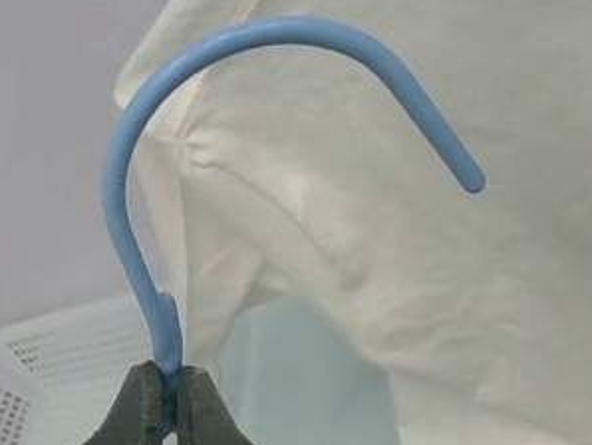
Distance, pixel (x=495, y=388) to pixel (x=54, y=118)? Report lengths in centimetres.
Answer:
Approximately 47.5 cm.
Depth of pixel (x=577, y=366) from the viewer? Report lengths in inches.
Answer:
Approximately 19.2 in.
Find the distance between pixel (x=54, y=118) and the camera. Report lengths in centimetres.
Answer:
Approximately 73.6 cm.
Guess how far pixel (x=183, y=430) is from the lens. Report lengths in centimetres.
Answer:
Approximately 10.6 cm.
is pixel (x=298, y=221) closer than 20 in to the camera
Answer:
Yes.
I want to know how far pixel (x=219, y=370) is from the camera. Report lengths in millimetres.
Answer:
Approximately 766 mm.
